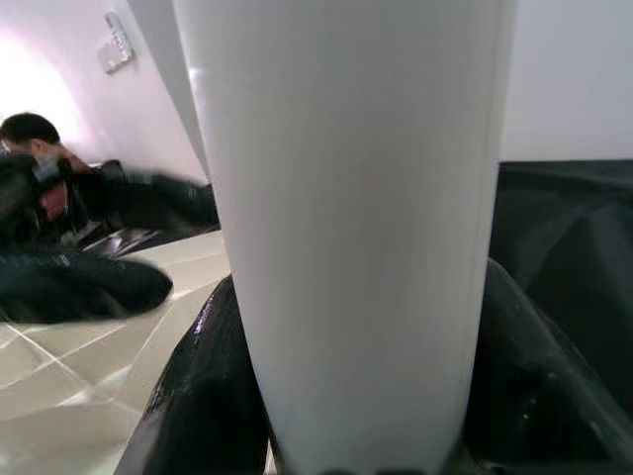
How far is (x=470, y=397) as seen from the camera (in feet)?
0.204

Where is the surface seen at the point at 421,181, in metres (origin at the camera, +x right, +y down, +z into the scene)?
(0.014, -0.007, 0.055)

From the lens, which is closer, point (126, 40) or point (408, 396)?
point (408, 396)

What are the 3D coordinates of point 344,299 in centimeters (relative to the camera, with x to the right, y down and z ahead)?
(0.4, 0.9, 5.3)

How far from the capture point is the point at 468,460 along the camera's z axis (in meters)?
0.064

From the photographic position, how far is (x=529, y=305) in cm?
6.3

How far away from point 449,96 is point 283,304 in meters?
0.035

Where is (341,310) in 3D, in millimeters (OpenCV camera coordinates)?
(3, 10, 53)

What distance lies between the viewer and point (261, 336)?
5.8 cm

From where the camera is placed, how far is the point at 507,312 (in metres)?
0.061

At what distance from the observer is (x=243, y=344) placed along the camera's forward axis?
0.062 metres

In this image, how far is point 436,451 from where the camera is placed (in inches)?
2.37

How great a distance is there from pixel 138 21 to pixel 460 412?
3.482 feet

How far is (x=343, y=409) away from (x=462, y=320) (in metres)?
0.021

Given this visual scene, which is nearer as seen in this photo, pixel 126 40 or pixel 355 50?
pixel 355 50

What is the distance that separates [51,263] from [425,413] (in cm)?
11.4

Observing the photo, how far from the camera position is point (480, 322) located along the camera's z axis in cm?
6.2

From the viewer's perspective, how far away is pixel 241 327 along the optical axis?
0.212ft

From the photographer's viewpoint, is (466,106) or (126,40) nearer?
(466,106)

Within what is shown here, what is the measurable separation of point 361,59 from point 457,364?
0.043 m
